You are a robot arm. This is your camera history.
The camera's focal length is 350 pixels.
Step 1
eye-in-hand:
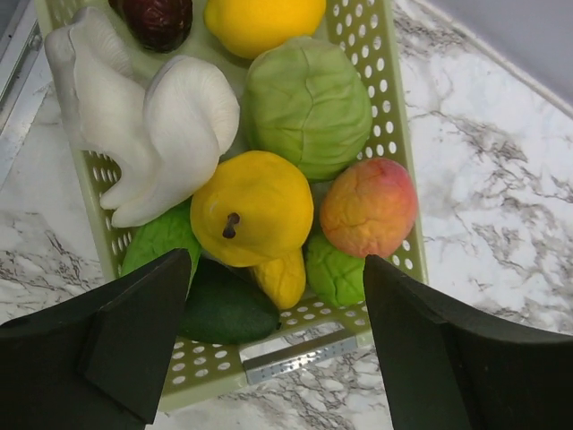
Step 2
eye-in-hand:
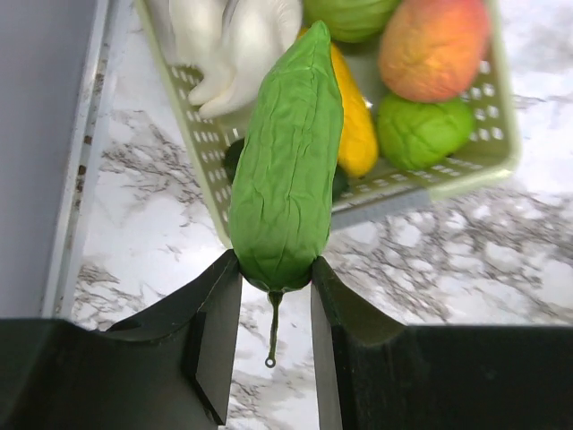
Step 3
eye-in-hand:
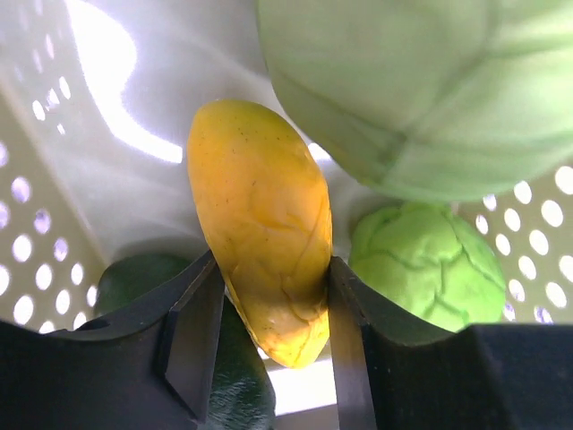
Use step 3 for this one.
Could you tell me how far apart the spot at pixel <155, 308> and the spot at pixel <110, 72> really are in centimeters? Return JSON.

{"value_cm": 9.3}

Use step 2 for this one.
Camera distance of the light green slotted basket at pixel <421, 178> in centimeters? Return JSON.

{"value_cm": 25.8}

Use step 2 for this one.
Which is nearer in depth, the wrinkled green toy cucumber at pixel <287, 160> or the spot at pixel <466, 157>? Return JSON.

{"value": "wrinkled green toy cucumber at pixel <287, 160>"}

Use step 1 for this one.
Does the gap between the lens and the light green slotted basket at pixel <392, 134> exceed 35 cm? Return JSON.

{"value": false}

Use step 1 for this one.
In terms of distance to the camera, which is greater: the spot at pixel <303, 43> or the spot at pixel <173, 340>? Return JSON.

{"value": "spot at pixel <303, 43>"}

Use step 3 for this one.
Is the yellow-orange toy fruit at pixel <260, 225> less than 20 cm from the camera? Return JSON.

{"value": true}

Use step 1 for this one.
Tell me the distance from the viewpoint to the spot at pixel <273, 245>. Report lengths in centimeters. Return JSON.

{"value_cm": 19.8}

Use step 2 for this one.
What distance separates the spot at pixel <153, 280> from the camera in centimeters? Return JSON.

{"value_cm": 34.3}

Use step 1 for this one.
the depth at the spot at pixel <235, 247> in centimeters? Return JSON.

{"value_cm": 20.0}

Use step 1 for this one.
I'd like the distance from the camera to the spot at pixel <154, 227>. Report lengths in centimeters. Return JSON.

{"value_cm": 21.4}

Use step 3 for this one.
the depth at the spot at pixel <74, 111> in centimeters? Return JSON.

{"value_cm": 13.5}

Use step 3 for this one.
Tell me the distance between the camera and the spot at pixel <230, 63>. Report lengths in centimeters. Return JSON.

{"value_cm": 13.2}

